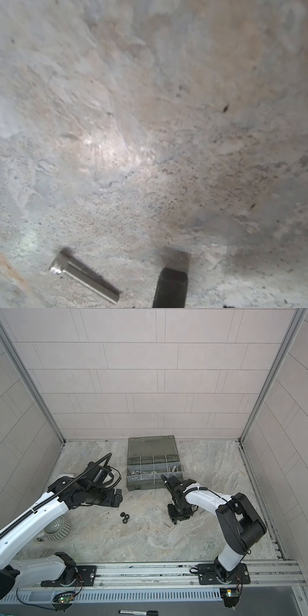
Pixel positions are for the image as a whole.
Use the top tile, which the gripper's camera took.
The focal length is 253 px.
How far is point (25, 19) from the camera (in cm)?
7.3
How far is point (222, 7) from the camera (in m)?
0.064
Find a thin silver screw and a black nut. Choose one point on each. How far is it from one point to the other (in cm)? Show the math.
Thin silver screw: pixel (86, 282), depth: about 11.6 cm
Black nut: pixel (169, 300), depth: about 9.9 cm
Gap in the image plane: about 3.8 cm
Depth gap = 11.6 - 9.9 = 1.7 cm
Straight-line distance = sqrt(gap in the image plane^2 + depth gap^2) = sqrt(3.8^2 + 1.7^2) = 4.2 cm
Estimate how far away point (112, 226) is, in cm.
10.4
